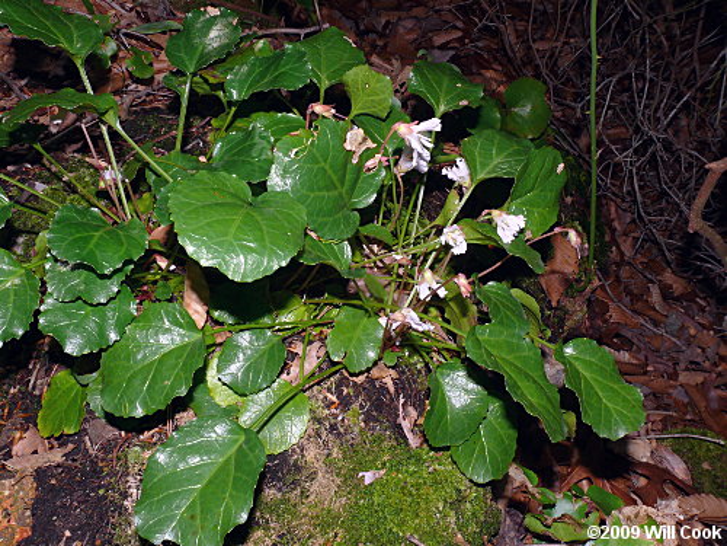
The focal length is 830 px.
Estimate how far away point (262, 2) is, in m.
0.562
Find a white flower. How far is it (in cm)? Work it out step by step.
Position in the image: (416, 144)
Endpoints: (407, 171), (423, 121)
Span in pixels = sqrt((423 - 407)^2 + (171 - 121)^2) = 52 px
True span: about 2.2 cm
Distance from the camera = focal length * true span / span in pixels = 830 * 2.2 / 52 = 35.1 cm
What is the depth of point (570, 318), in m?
0.521
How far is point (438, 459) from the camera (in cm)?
38.6
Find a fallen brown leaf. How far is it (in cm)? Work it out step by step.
Position in the image: (197, 293)
Endpoints: (192, 261), (199, 326)
Span in pixels = sqrt((199 - 192)^2 + (326 - 261)^2) = 65 px
True span: about 3.0 cm
Distance from the camera = focal length * true span / span in pixels = 830 * 3.0 / 65 = 38.3 cm
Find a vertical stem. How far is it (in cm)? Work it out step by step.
Position in the image: (106, 141)
Endpoints: (79, 58), (130, 217)
Span in pixels = sqrt((130 - 79)^2 + (217 - 58)^2) = 167 px
True span: about 7.3 cm
Distance from the camera = focal length * true span / span in pixels = 830 * 7.3 / 167 = 36.3 cm
